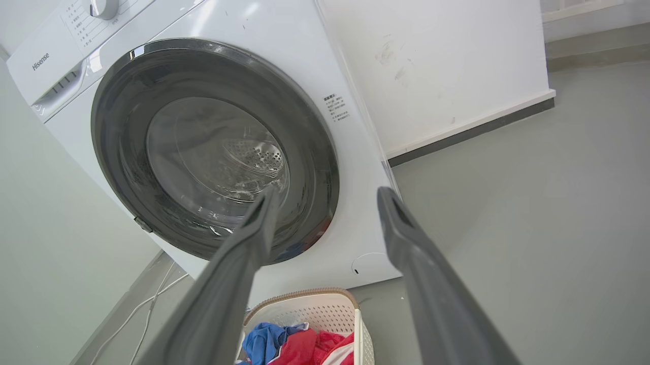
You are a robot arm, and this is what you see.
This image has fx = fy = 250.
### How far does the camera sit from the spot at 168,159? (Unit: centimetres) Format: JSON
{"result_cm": 54.8}

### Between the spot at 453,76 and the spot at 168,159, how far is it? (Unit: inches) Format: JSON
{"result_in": 38.5}

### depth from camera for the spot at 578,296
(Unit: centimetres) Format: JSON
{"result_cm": 46.4}

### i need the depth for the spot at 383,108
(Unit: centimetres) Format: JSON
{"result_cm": 102.6}

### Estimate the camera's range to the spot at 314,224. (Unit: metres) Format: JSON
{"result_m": 0.514}

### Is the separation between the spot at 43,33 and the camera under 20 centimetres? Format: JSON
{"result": false}

